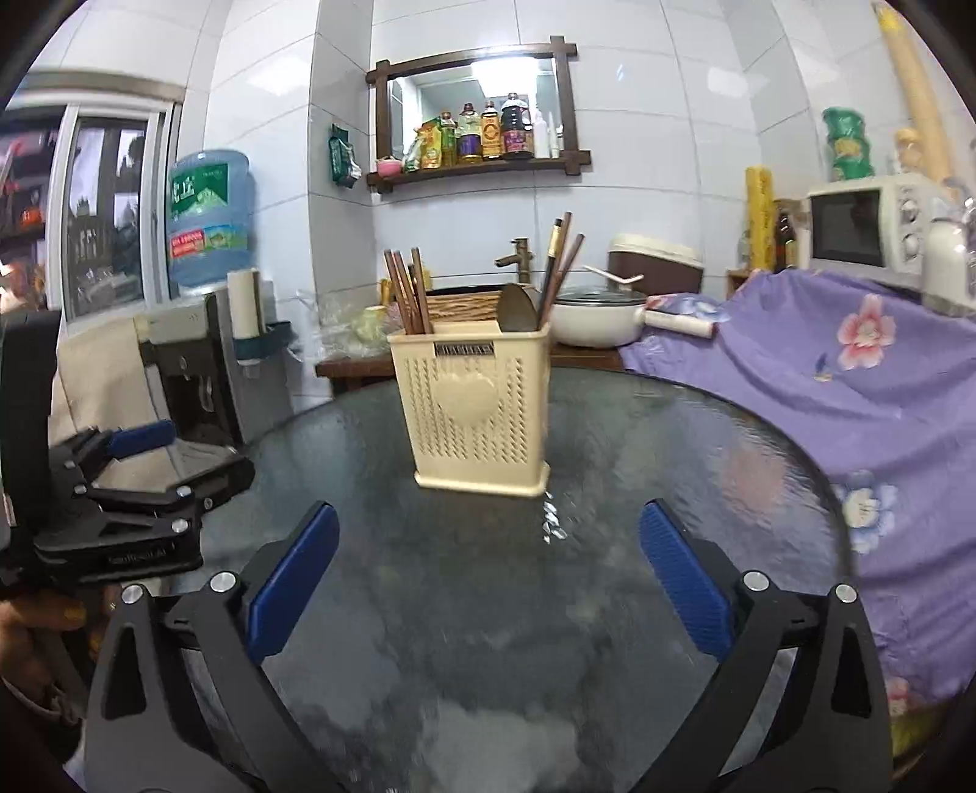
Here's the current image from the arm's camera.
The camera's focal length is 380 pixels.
width check, the cream utensil basket vs 200 mm: is it wider
[A] No [B] Yes
-> A
Could you estimate how far the cream utensil basket is from the camera?
[A] 324 mm [B] 488 mm [C] 215 mm [D] 143 mm
-> A
